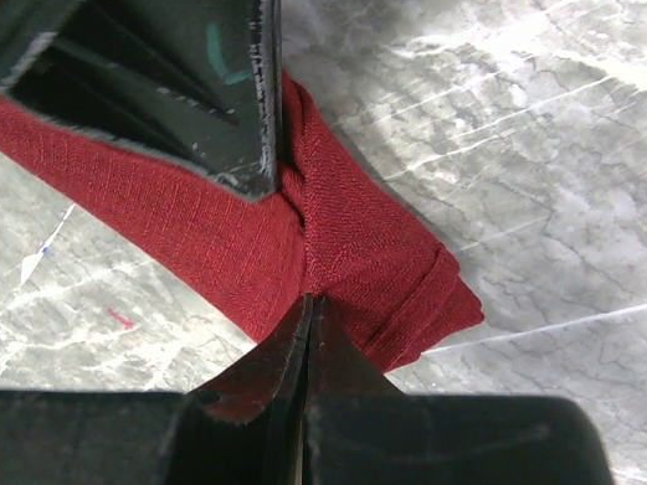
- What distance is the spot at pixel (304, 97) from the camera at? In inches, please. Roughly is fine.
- about 6in
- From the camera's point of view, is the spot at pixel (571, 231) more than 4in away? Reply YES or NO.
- YES
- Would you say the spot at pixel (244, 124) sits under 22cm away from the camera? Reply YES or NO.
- YES
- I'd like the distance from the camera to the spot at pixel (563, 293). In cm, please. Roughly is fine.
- about 17cm
